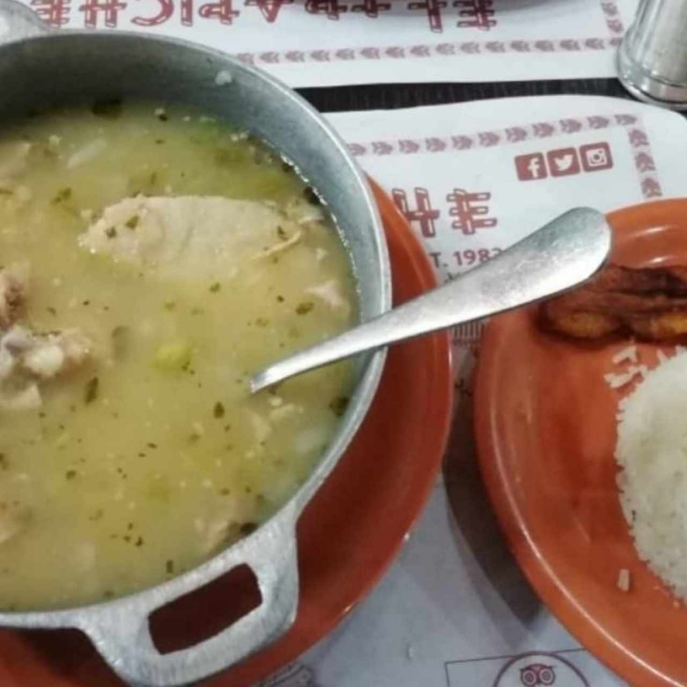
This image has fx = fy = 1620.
How long is the chicken piece at pixel (188,233) at its longest point (cm)? Round it. Number only.
8

Guess how far the chicken piece at pixel (188,233) is from the lens. (in cm) Round it. Number only.
57

How far would I have to move to get from the metal spoon at pixel (473,292) to the chicken piece at pixel (188,233) in a straight line (cm)? Round it. Number only.
11

